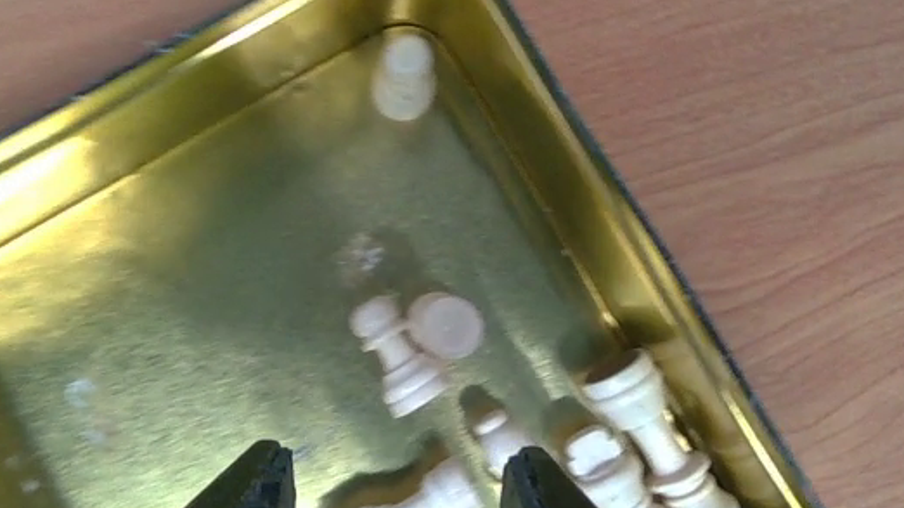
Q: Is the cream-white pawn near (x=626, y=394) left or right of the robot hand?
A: right
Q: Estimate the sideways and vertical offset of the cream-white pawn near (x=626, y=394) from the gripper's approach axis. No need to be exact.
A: 5 cm to the right; 3 cm down
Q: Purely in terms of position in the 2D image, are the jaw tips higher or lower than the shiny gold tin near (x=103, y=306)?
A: lower
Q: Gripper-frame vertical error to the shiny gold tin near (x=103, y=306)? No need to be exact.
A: 2 cm down
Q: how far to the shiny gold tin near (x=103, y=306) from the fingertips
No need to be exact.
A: about 11 cm
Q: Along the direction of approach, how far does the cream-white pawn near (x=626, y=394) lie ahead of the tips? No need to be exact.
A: about 5 cm
